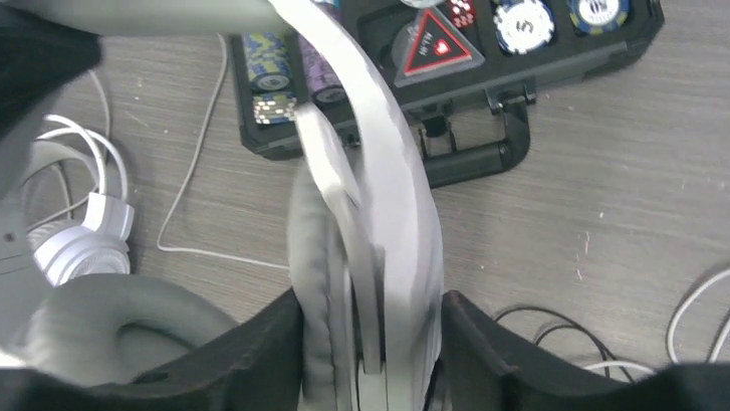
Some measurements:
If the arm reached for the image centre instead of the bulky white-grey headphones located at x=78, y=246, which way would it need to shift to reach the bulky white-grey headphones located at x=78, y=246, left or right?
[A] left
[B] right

[A]

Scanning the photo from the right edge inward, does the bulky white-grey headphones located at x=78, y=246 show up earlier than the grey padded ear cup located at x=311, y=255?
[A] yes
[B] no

[B]

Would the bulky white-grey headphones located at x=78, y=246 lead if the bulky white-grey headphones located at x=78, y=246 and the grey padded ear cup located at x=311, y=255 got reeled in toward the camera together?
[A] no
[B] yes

[A]

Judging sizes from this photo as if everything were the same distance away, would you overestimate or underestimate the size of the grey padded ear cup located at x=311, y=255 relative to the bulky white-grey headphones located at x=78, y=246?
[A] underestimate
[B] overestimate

[B]

